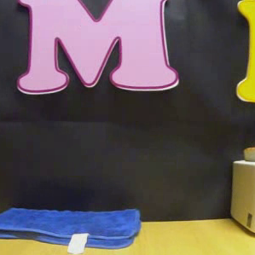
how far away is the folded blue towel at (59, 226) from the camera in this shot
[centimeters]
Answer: 55.6 cm or so.
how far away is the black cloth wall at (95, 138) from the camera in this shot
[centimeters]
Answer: 65.9 cm or so.
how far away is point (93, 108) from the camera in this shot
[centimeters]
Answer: 64.9 cm or so.
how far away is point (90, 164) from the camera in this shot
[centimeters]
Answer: 66.6 cm or so.
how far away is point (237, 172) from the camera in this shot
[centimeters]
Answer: 66.2 cm or so.
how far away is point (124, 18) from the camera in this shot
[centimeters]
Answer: 61.9 cm or so.
